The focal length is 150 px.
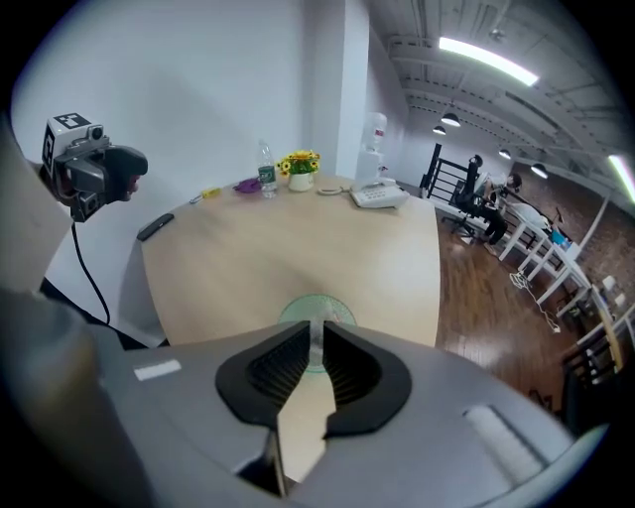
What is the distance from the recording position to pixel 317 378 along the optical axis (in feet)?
0.53

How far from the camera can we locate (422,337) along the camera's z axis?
196 millimetres

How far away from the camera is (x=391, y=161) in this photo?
4.16 m

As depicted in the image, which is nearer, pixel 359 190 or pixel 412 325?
pixel 412 325

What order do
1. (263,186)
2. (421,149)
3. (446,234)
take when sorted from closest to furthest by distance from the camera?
1. (263,186)
2. (446,234)
3. (421,149)

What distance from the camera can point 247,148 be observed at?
2.413 feet

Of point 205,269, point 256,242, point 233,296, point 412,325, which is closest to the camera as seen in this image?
point 412,325

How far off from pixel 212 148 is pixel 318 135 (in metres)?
0.83

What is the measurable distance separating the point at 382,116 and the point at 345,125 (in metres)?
0.73

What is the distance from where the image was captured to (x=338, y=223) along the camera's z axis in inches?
17.69

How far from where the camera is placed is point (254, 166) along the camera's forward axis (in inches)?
32.72

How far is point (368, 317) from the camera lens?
0.23m

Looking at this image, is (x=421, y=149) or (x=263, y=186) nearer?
(x=263, y=186)

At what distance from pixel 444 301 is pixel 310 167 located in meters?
1.58

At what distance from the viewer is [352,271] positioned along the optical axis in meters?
0.31

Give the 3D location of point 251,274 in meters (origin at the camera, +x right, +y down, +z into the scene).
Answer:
(-0.138, 0.051, 0.293)

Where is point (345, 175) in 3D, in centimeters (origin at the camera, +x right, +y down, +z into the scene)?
(27.6, -74.9, 140.1)

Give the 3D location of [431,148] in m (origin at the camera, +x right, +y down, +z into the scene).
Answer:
(3.637, -3.268, 3.590)

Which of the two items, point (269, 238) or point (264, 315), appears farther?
point (269, 238)

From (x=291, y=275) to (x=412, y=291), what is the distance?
249 millimetres

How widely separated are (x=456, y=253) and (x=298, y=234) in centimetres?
236.8

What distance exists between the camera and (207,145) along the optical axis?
0.55m

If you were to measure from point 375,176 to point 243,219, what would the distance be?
175.8 cm
